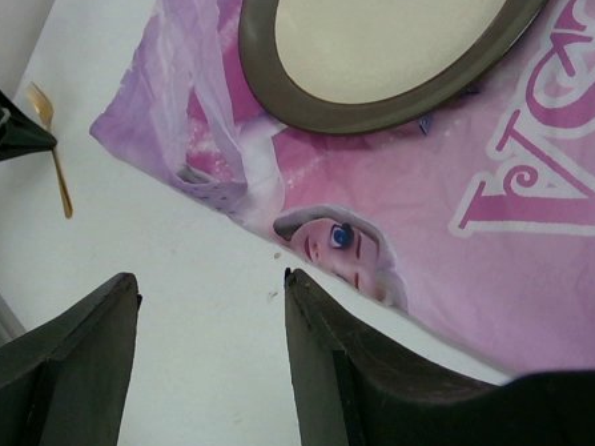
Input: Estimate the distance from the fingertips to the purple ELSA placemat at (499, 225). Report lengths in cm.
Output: 18.2 cm
